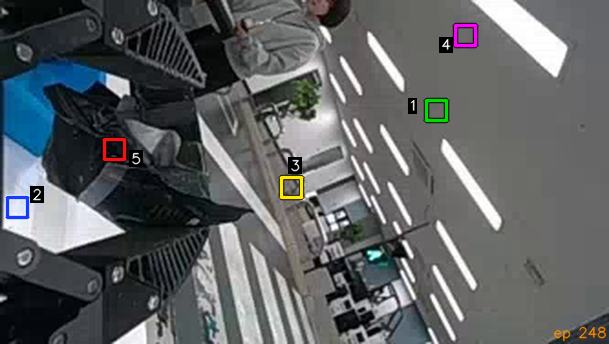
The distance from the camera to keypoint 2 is 44 cm.
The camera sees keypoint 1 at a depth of 496 cm.
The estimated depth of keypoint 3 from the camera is 828 cm.
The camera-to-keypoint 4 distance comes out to 354 cm.
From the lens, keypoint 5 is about 25 cm away.
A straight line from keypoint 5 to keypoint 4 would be 388 cm long.
